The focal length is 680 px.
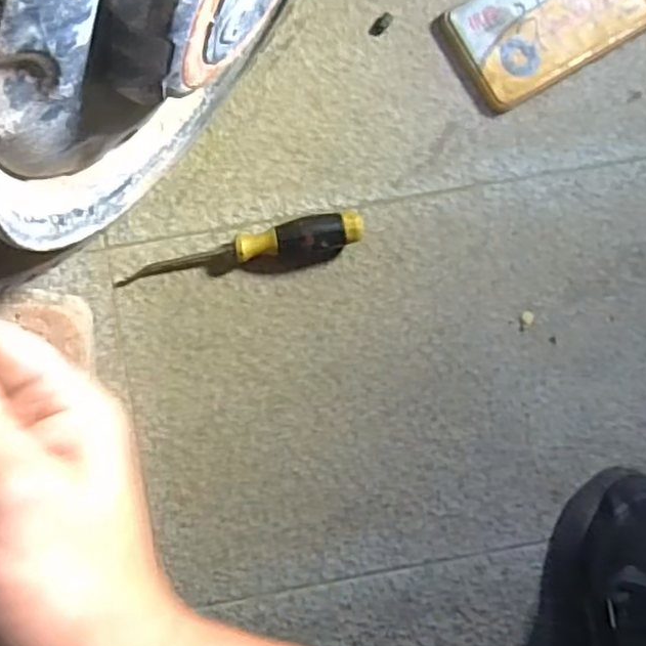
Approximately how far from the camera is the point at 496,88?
0.577 metres

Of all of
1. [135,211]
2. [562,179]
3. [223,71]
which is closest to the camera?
[223,71]

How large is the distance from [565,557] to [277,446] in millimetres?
240

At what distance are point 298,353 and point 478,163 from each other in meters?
0.223

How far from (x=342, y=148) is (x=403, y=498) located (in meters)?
0.294

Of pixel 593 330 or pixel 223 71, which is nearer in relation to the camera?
pixel 223 71

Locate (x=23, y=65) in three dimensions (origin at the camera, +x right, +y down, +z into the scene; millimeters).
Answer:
(-115, -99, 239)

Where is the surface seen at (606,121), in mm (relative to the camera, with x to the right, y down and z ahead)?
(238, -176, 600)

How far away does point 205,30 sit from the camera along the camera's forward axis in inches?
11.16

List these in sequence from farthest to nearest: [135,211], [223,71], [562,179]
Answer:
[562,179]
[135,211]
[223,71]

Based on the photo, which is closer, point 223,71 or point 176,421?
point 223,71

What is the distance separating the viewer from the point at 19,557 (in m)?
0.171

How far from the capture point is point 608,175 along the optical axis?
60.2 centimetres

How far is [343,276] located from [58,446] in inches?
15.69

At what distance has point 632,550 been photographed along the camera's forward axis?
56.0cm

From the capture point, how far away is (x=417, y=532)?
23.35 inches

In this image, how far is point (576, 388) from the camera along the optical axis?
1.996ft

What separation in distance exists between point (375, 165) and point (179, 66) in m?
0.303

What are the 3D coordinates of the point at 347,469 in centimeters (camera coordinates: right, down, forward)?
(1.6, 11.7, 58.4)

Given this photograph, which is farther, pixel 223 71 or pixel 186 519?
pixel 186 519

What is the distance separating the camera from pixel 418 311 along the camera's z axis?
586 mm

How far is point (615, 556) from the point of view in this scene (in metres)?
0.556

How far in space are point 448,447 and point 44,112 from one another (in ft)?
1.421
